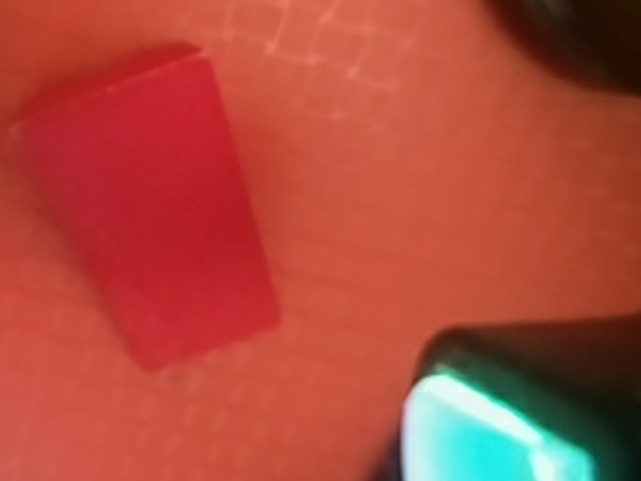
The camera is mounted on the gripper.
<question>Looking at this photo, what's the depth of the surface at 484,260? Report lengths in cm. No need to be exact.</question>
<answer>14</answer>
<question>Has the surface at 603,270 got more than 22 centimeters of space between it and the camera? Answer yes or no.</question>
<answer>No.</answer>
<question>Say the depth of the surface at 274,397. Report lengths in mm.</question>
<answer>141</answer>
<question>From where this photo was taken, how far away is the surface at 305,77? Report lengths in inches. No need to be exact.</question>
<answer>5</answer>
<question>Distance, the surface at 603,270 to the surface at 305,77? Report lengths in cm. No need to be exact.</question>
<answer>8</answer>
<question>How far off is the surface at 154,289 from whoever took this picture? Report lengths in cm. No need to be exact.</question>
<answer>11</answer>
